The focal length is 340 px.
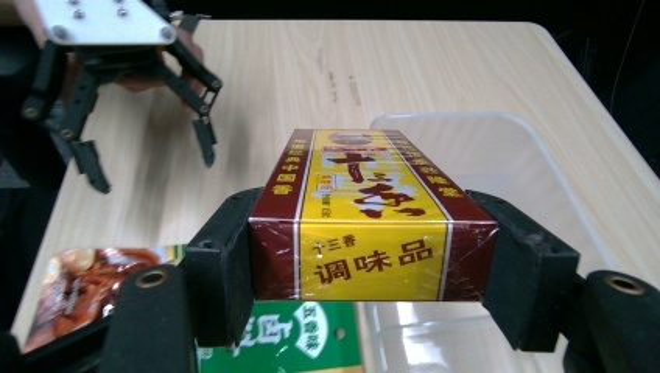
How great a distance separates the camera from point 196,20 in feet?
1.440

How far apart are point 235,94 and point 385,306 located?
27.2cm

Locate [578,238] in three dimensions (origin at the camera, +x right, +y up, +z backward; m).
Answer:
(0.166, -0.035, -0.225)

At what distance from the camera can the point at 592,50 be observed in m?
1.204

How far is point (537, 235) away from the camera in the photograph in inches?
2.88

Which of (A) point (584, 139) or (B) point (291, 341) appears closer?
(B) point (291, 341)

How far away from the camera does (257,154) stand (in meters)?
0.336

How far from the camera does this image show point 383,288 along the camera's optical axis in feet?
0.273

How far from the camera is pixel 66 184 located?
0.301m

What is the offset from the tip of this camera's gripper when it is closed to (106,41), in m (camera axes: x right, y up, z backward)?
(-0.140, 0.092, -0.085)

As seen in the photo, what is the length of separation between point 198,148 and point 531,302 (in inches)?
12.65

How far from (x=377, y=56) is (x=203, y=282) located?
1.387ft

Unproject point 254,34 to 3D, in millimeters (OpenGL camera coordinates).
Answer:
(-97, 196, -435)

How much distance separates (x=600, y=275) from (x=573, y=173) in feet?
1.199

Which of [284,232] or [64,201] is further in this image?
[64,201]

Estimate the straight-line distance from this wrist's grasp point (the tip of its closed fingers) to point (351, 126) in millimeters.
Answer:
266

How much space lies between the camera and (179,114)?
355 millimetres

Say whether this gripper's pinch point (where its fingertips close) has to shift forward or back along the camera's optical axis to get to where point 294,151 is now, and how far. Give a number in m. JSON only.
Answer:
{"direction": "forward", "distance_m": 0.050}

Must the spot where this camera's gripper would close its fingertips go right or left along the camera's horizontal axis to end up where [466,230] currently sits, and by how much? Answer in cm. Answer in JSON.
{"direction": "right", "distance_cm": 2.3}

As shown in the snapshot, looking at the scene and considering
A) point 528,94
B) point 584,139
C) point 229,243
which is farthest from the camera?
point 528,94

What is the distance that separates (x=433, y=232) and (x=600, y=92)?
153.5 centimetres

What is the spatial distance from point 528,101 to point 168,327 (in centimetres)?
47.2

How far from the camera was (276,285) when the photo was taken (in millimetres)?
83

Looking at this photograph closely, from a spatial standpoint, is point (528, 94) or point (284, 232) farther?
point (528, 94)

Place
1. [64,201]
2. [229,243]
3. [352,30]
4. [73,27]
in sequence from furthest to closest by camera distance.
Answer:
[352,30] → [64,201] → [73,27] → [229,243]

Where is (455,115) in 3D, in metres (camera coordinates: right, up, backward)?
(0.098, 0.055, -0.262)

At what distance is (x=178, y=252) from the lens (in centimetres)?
27.3
